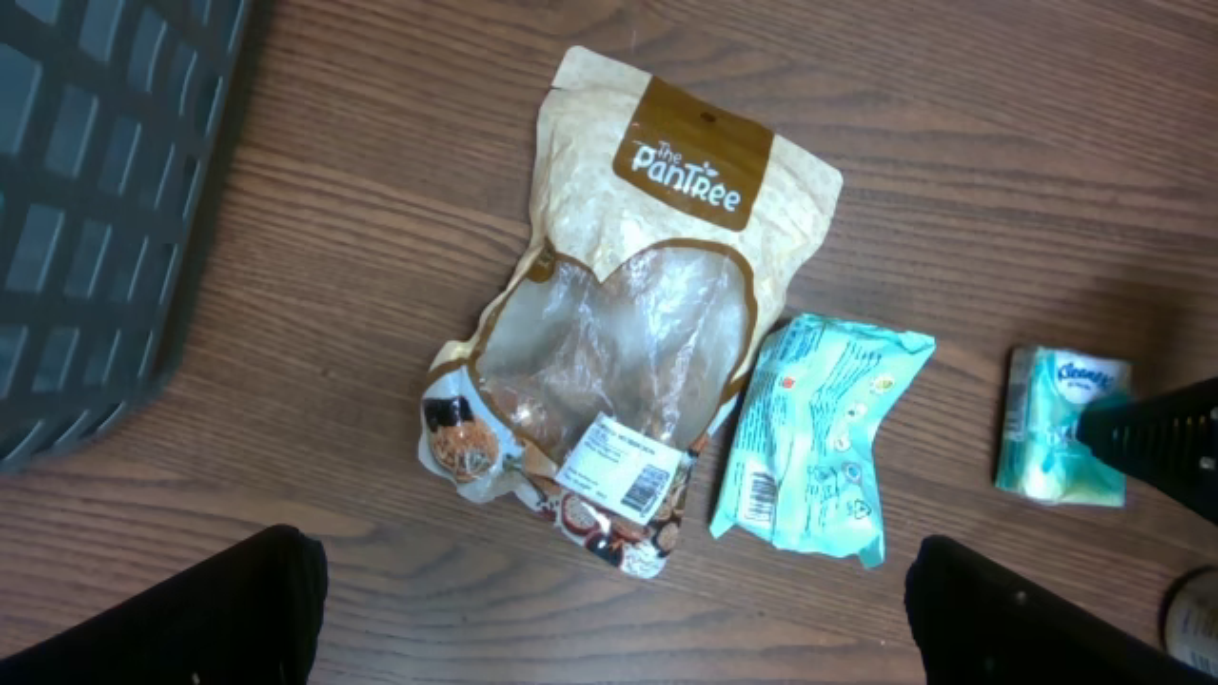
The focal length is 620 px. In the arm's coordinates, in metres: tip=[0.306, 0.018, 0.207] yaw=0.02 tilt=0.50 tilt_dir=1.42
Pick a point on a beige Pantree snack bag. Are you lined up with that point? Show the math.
Beige Pantree snack bag: at (577, 400)
Spot straight below the gripper: (569, 434)
Error right in the image ≈ 0.003 m
Error up in the image ≈ 0.016 m
Image right, in the arm's axes = (cos(yaw), sin(yaw)) = (cos(0.02), sin(0.02)) = (1.000, 0.020)
Image up, in the arm's axes = (-sin(yaw), cos(yaw)) = (-0.020, 1.000)
Move = error right × image right + error up × image up = 0.003 × (1.000, 0.020) + 0.016 × (-0.020, 1.000) = (0.003, 0.016) m
Goal = tip + move = (0.306, 0.018) + (0.003, 0.016) = (0.309, 0.034) m
Distance to move = √(0.003² + 0.016²) = 0.016 m
Lined up (within 0.02 m)? 0.016 < 0.02, so yes
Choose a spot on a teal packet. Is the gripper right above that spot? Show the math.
Teal packet: at (840, 368)
Spot straight below the gripper: (569, 434)
Error right in the image ≈ 0.125 m
Error up in the image ≈ 0.032 m
Image right, in the arm's axes = (cos(yaw), sin(yaw)) = (cos(0.02), sin(0.02)) = (1.000, 0.020)
Image up, in the arm's axes = (-sin(yaw), cos(yaw)) = (-0.020, 1.000)
Move = error right × image right + error up × image up = 0.125 × (1.000, 0.020) + 0.032 × (-0.020, 1.000) = (0.124, 0.035) m
Goal = tip + move = (0.306, 0.018) + (0.124, 0.035) = (0.430, 0.053) m
Distance to move = √(0.124² + 0.035²) = 0.129 m
Lined up (within 0.02 m)? 0.129 ≥ 0.02, so no
